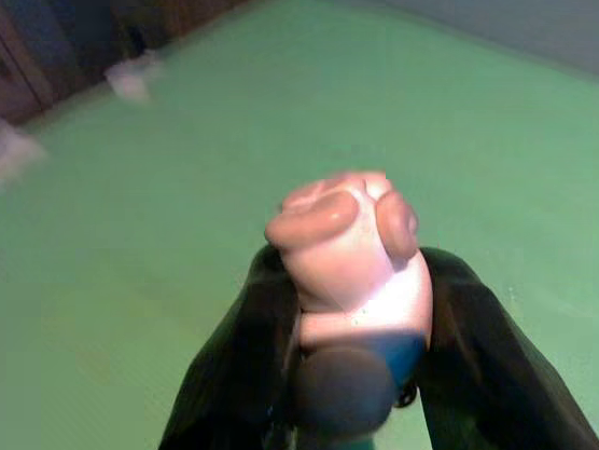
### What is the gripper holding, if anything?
A pale pink, rounded object

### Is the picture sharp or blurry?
The picture is blurry, with soft edges throughout.

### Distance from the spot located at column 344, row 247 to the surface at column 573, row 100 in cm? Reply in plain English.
roughly 40 cm

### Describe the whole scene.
Two dark gripper fingers hold a pale pink, rounded object with darker pinkish-brown raised parts and some blue near its lower end. Below them is a plain green surface. Blurry whitish items and a dark brown area can be seen toward the upper left, with a grey area at the upper right.

